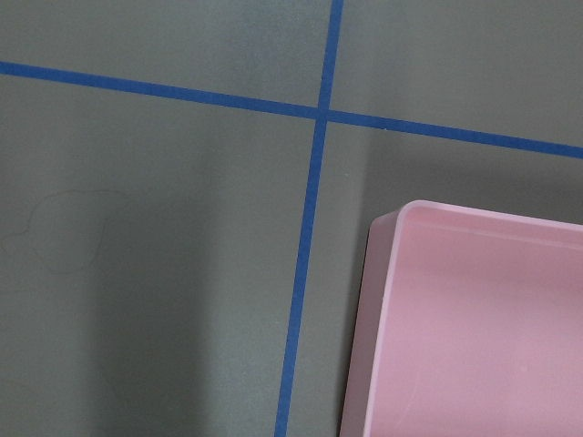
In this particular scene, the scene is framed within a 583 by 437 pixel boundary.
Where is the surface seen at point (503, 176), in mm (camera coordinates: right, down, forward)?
(187, -36, 374)

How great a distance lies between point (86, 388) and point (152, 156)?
20.1 centimetres

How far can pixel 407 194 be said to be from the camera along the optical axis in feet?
1.208

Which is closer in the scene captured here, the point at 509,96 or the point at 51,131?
the point at 51,131

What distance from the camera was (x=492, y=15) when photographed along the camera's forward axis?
374 millimetres

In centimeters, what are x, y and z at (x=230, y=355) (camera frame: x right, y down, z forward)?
(-5.2, 11.8, 35.8)

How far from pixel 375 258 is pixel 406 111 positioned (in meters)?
0.138

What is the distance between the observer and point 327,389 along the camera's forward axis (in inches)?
14.31

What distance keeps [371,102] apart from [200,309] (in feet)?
0.755

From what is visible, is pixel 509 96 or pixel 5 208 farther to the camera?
pixel 509 96

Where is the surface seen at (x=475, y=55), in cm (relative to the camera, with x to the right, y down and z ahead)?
(16.2, -14.3, 37.3)

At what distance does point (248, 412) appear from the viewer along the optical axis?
1.178ft

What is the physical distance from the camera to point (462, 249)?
0.369 metres

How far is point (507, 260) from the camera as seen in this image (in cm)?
37.2

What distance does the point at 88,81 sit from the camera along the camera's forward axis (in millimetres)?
350

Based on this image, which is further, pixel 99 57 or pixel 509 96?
pixel 509 96

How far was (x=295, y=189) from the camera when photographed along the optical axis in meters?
0.361

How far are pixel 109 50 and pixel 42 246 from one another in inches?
6.77

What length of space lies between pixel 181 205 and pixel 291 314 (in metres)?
0.132

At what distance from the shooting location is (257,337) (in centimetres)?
36.0

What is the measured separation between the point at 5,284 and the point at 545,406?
0.477m
